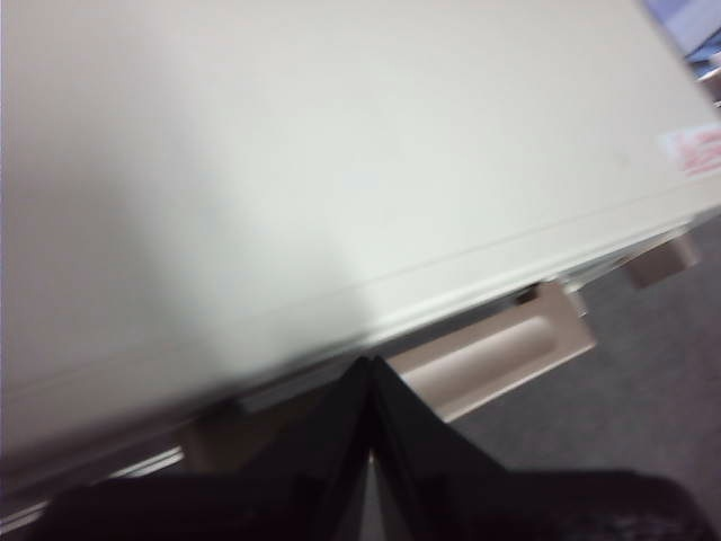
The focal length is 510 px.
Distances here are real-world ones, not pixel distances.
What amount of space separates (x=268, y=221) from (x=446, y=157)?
63 mm

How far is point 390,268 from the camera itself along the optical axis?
0.449 feet

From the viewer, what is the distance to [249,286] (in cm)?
12.1

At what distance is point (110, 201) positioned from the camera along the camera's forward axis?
0.116 metres

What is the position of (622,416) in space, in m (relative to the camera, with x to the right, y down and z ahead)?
(0.204, 0.117, 0.414)

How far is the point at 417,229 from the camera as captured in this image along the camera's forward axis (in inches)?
5.72

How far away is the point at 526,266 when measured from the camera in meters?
0.156

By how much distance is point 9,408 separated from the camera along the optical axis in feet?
0.314

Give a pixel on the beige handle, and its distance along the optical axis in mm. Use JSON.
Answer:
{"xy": [496, 354], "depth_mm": 152}

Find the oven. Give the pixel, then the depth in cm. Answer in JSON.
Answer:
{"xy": [338, 169], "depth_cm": 14.3}

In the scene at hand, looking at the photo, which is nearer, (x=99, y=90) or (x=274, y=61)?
(x=99, y=90)

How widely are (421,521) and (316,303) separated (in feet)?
0.214

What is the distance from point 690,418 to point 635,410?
0.201ft

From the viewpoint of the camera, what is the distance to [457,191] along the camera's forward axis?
15.7 cm

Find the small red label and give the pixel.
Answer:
(690,151)

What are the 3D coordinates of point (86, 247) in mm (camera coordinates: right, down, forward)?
(-60, -5, 110)

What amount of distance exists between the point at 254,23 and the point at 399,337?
10.1 cm

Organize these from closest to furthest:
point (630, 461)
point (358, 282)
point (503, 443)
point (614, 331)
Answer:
1. point (358, 282)
2. point (503, 443)
3. point (630, 461)
4. point (614, 331)

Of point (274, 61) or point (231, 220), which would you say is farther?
point (274, 61)

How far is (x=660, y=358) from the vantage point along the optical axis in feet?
1.505
